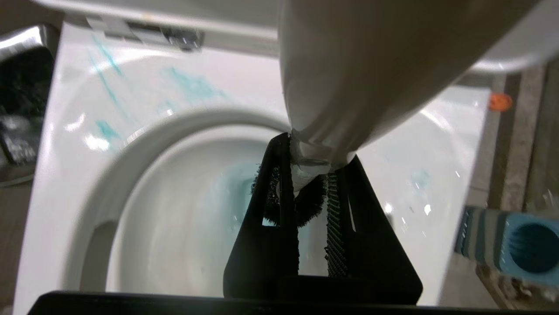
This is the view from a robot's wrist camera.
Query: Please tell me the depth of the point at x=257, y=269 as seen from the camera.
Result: 0.075 m.
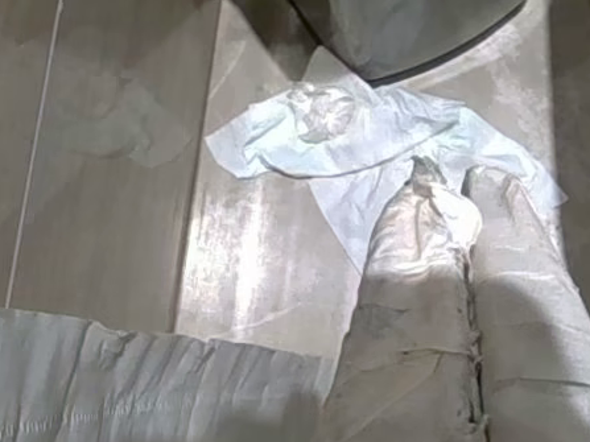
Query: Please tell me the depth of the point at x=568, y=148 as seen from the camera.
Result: 0.675 m.
